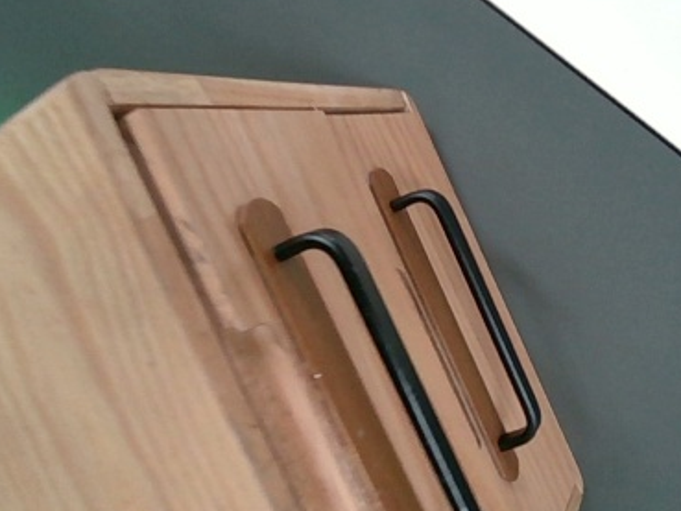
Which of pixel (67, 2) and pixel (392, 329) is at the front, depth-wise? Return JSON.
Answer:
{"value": "pixel (392, 329)"}
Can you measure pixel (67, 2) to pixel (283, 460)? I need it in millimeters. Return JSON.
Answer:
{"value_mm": 554}
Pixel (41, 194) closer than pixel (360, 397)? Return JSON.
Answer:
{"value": true}
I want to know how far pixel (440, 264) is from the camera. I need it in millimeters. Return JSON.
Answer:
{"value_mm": 450}
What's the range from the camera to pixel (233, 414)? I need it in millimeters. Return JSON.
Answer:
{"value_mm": 255}
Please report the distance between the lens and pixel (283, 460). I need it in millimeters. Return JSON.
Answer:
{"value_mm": 263}
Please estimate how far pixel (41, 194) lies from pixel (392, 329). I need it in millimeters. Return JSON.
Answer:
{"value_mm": 138}
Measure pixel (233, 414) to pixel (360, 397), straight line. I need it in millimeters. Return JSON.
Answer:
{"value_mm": 69}
